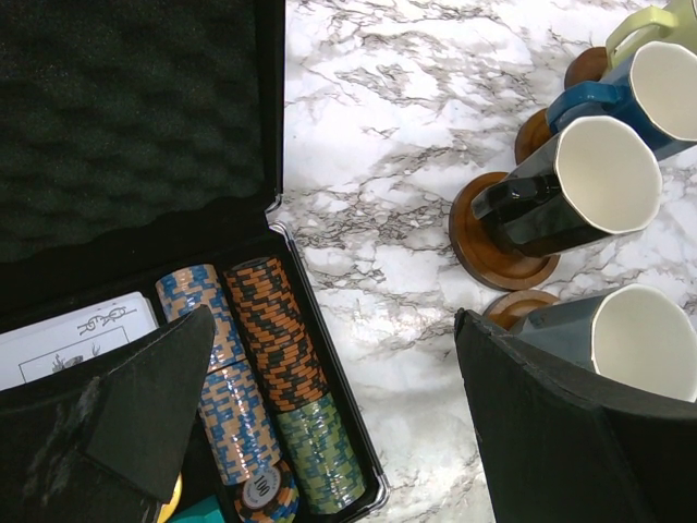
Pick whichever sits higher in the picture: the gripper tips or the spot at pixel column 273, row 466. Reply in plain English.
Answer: In the picture, the gripper tips appear higher than the spot at pixel column 273, row 466.
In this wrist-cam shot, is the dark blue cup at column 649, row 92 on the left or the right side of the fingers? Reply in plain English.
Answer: Right.
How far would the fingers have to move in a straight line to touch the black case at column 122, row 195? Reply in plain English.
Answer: roughly 16.9 centimetres
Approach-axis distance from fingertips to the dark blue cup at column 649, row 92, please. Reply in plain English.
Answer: 21.2 centimetres in the pointing direction.
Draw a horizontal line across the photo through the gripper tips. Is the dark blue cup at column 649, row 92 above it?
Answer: Yes.
